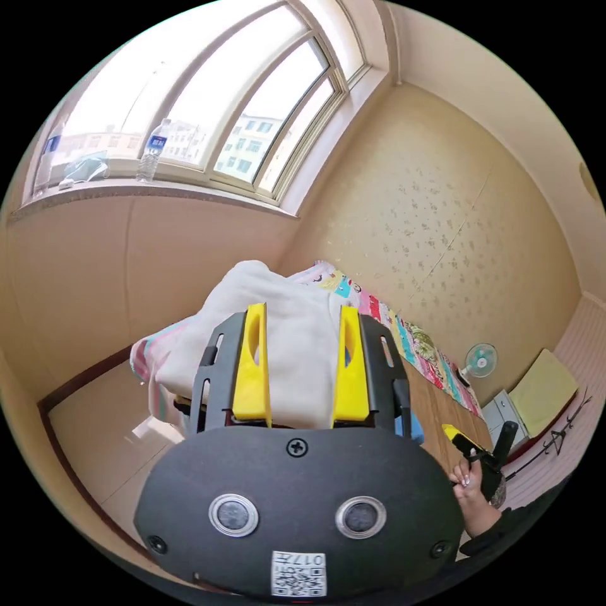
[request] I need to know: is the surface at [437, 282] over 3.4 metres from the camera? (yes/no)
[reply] No.
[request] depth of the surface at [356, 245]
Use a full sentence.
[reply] The distance between the lens and the surface at [356, 245] is 1.68 metres.
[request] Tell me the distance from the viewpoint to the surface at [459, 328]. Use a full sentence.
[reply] Relative to the camera, the surface at [459, 328] sits at a depth of 1.54 metres.
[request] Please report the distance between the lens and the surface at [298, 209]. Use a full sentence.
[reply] Measured from the camera, the surface at [298, 209] is 1.50 metres away.
